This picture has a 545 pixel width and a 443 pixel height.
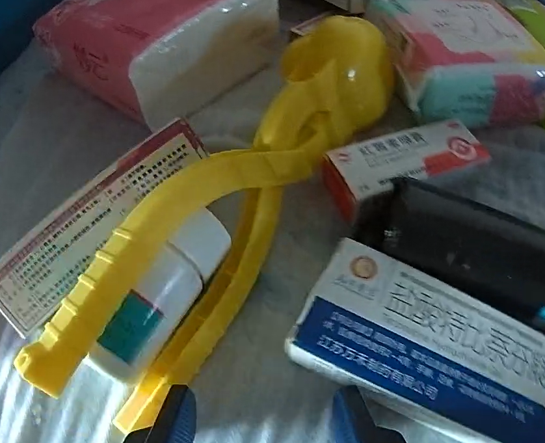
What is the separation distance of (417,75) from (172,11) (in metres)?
0.111

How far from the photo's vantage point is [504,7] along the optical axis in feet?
0.711

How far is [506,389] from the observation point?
0.321 feet

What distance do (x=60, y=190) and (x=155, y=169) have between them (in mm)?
65

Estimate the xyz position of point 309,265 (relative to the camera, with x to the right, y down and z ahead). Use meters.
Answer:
(0.013, 0.016, 0.146)

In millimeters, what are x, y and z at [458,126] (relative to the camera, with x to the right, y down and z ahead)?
(82, -45, 163)

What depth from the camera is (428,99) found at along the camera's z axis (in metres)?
0.161

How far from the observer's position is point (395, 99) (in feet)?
0.599

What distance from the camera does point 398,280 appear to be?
0.123 m

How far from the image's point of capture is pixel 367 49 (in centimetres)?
14.8

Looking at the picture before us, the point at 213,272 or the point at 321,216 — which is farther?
the point at 321,216

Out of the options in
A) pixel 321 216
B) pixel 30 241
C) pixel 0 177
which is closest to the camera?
pixel 30 241

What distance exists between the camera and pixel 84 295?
9.6 centimetres

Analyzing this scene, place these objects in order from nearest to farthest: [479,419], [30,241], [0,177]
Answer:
[479,419] → [30,241] → [0,177]

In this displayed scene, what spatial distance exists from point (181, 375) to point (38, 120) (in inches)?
6.93

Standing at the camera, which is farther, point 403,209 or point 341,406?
point 403,209

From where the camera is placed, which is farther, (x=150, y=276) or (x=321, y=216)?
(x=321, y=216)

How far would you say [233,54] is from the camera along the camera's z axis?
184 mm

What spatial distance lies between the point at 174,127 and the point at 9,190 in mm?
104

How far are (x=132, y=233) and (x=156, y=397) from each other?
5.2cm

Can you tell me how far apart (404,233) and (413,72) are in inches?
3.11

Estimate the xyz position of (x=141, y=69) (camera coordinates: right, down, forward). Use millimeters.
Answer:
(-54, -65, 154)

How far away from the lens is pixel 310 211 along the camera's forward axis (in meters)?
0.159
